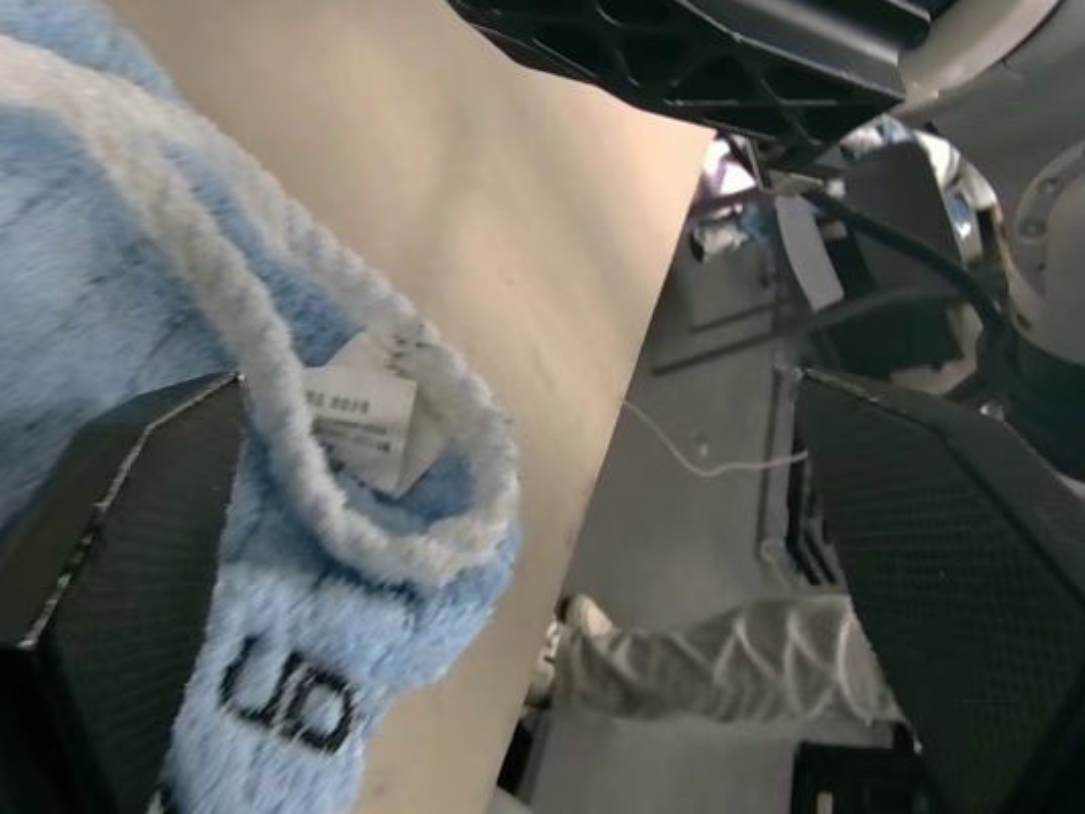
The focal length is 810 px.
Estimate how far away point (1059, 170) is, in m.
0.163
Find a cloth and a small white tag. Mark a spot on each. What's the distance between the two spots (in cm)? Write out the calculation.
Cloth: at (37, 243), depth: about 9.9 cm
Small white tag: at (359, 404), depth: about 12.3 cm
Gap in the image plane: about 4.3 cm
Depth gap = 12.3 - 9.9 = 2.4 cm
Distance = sqrt(gap in the image plane^2 + depth gap^2) = sqrt(4.3^2 + 2.4^2) = 4.9 cm
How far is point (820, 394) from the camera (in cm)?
9.6
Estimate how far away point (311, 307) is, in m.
0.127
